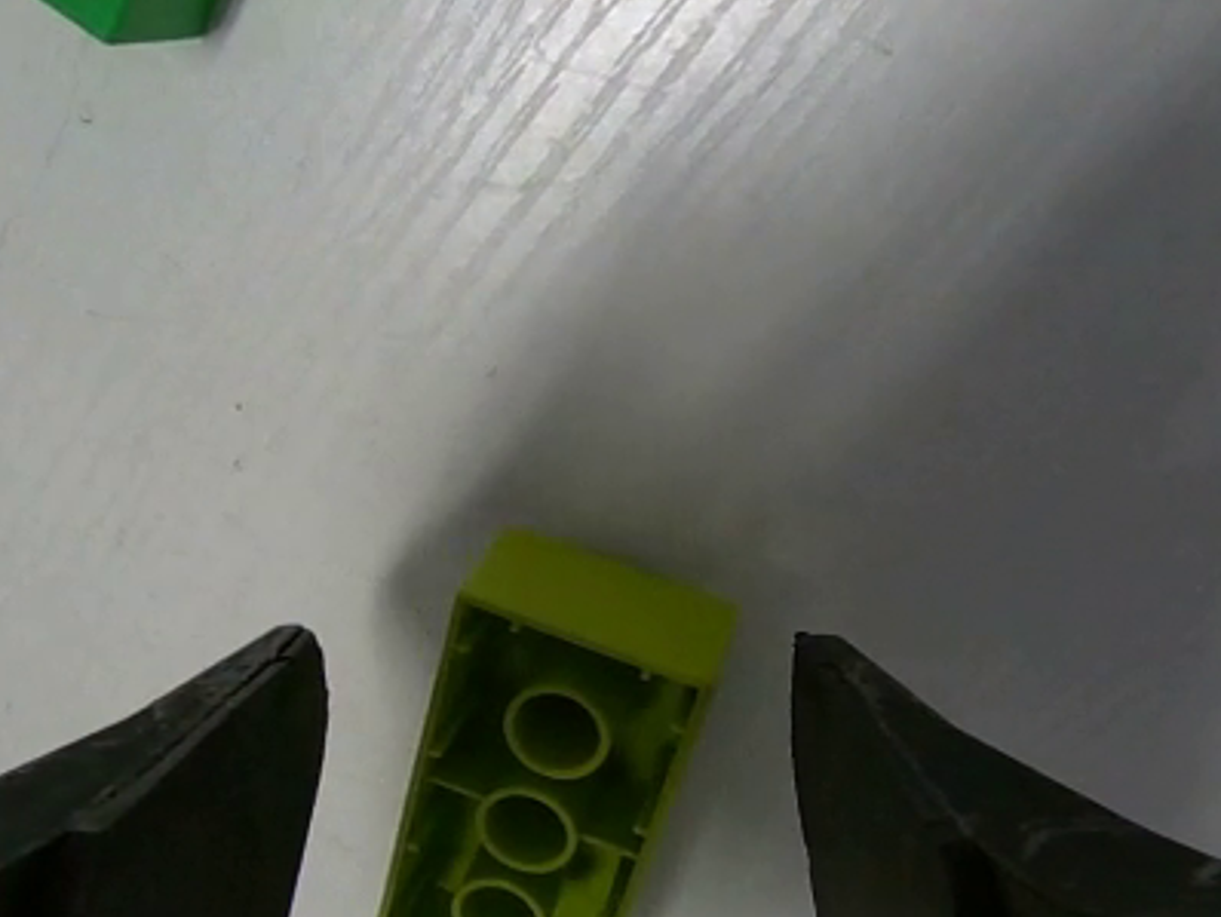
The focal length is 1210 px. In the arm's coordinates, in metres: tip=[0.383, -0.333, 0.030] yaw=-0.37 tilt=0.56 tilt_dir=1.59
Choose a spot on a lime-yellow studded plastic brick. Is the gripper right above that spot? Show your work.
Lime-yellow studded plastic brick: at (581, 663)
Where the gripper would land: (553, 658)
Gap right in the image ~ 0.004 m
Gap up in the image ~ -0.001 m
Image right, in the arm's axes = (cos(yaw), sin(yaw)) = (cos(-0.37), sin(-0.37)) = (0.932, -0.362)
Image up, in the arm's axes = (-sin(yaw), cos(yaw)) = (0.362, 0.932)
Move = gap right * image right + gap up * image up = 0.004 * (0.932, -0.362) + (-0.001) * (0.362, 0.932) = (0.003, -0.002) m
Goal = tip + move = (0.383, -0.333) + (0.003, -0.002) = (0.386, -0.335) m
Distance to move = sqrt(0.003**2 + (-0.002)**2) = 0.004 m
Lined up (within 0.02 m)? 0.004 < 0.02, so yes
